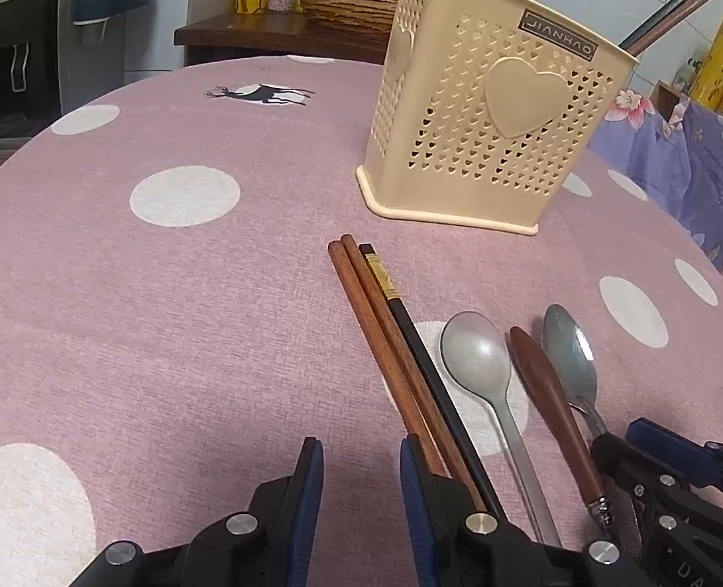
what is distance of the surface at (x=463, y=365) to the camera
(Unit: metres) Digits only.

0.17

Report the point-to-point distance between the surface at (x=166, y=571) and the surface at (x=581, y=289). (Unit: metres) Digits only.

0.28

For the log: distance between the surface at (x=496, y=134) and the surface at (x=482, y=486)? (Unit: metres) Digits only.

0.19

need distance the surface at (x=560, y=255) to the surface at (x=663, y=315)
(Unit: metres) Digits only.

0.11

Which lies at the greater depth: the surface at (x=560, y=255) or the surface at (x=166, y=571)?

surface at (x=560, y=255)

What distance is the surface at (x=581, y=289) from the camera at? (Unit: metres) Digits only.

0.25

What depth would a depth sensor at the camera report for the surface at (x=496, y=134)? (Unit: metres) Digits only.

0.22

